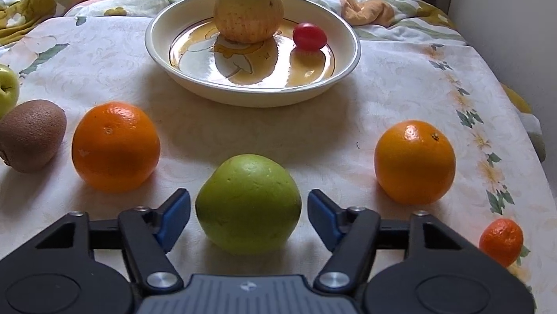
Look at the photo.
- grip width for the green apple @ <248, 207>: 4.2cm.
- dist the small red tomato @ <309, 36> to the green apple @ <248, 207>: 20.7cm.
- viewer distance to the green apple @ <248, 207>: 11.2cm.
